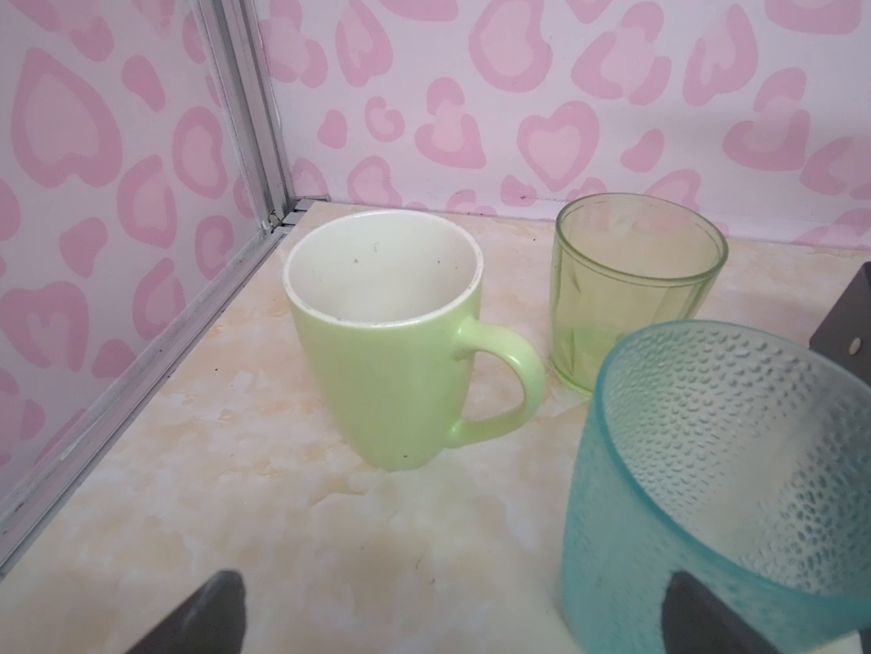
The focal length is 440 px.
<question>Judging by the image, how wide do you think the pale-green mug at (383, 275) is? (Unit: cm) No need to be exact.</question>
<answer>Probably around 7 cm.</answer>
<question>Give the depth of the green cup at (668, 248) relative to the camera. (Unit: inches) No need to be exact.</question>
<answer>It's 10 in away.</answer>
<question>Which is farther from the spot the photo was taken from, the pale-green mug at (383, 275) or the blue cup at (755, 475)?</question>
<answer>I'd go with the pale-green mug.</answer>
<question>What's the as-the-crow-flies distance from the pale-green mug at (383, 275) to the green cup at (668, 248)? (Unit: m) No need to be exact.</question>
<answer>About 0.17 m apart.</answer>
